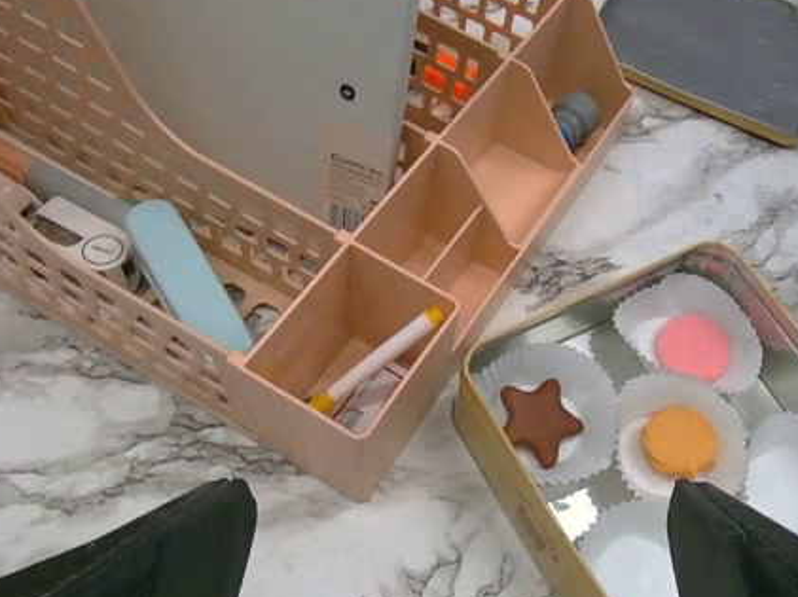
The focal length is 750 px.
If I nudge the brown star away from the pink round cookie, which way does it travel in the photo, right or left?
Left
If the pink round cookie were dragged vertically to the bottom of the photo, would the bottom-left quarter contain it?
No
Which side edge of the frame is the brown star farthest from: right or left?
Left
